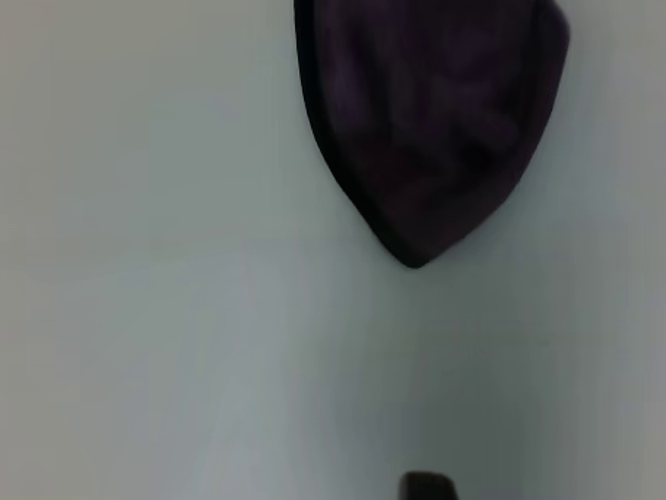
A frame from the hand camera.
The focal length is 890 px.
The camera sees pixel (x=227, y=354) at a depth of thirty-nine centimetres.
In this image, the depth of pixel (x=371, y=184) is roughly thirty-nine centimetres.
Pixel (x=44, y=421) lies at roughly thirty-eight centimetres from the camera.
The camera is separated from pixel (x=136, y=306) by thirty-nine centimetres.
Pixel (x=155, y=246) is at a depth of thirty-nine centimetres.
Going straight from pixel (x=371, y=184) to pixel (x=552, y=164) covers eight centimetres.
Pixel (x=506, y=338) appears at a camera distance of thirty-nine centimetres.
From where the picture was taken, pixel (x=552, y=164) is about forty centimetres away.
